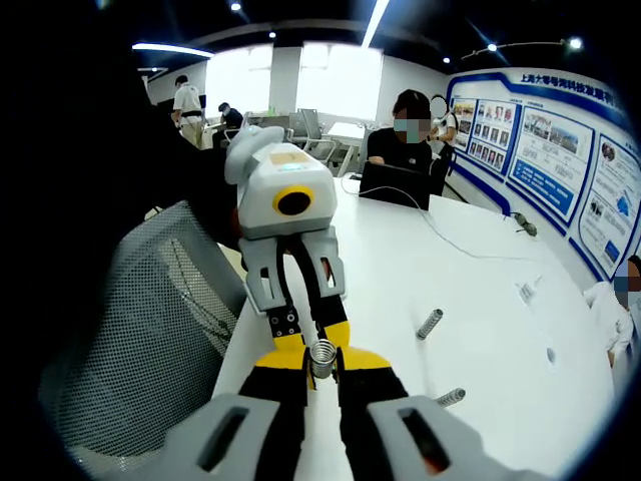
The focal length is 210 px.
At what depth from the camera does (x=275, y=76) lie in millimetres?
3201

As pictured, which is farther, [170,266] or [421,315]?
[421,315]

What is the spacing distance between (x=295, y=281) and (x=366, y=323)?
0.126 meters

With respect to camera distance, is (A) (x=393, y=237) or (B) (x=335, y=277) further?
(A) (x=393, y=237)

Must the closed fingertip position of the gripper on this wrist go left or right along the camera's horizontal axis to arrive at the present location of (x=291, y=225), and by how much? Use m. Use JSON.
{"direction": "left", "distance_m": 0.031}

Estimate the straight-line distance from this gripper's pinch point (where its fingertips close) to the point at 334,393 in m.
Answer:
0.121

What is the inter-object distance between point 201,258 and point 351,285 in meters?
0.226

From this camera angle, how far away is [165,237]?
0.630 ft

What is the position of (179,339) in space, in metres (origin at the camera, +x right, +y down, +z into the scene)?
(-0.168, 0.106, 0.187)

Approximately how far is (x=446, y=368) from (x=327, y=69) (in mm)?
4690

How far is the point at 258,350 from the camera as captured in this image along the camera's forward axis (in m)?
0.229

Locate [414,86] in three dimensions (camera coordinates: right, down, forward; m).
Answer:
(1.853, -3.332, 3.108)

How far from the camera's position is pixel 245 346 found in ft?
0.755

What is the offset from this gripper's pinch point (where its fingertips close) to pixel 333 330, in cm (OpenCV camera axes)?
(0.3, 0.1, 2.8)

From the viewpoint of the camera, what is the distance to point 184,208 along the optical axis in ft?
0.697

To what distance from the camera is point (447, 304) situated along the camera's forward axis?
31.0 cm

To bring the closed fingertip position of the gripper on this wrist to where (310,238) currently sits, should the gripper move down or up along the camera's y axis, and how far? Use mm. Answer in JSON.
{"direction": "up", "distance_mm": 70}

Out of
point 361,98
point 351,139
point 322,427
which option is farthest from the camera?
point 361,98

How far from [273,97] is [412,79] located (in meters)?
2.913

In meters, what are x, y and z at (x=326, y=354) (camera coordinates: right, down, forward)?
(0.001, 0.062, 0.114)

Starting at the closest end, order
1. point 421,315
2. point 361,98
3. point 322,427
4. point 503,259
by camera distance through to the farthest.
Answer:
1. point 322,427
2. point 421,315
3. point 503,259
4. point 361,98

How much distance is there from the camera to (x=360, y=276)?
351 mm

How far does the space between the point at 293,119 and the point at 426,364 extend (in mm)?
4256

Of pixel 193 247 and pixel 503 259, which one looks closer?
pixel 193 247

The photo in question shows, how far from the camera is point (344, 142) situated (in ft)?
6.142

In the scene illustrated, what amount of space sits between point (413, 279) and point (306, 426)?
294 millimetres

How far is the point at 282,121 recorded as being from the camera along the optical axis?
3.592 meters
